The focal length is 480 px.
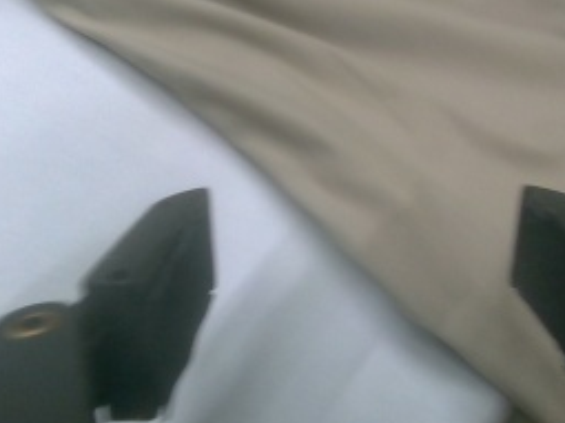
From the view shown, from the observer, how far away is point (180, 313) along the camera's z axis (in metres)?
0.080

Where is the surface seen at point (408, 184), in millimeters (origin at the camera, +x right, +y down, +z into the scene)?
(40, -8, 149)

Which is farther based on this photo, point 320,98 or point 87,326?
point 320,98

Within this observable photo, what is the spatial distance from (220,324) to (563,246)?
8.1cm

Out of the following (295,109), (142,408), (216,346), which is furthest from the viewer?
(295,109)

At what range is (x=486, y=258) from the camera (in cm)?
14.0

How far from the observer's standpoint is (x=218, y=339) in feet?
0.399

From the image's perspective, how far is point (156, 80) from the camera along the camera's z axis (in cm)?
16.4

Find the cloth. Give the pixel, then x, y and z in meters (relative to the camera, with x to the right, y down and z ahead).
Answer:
(468,114), at (0.068, -0.035, 0.169)

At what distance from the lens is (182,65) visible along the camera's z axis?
0.531ft

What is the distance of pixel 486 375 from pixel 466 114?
0.092 metres

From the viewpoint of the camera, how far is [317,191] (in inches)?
5.62

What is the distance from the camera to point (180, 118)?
157 millimetres

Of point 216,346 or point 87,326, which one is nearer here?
point 87,326

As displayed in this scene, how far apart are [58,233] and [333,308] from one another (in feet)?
0.247

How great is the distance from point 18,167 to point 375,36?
0.128 m

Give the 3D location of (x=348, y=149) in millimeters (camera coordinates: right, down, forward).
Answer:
(22, -20, 153)

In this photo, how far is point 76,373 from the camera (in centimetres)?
5.9
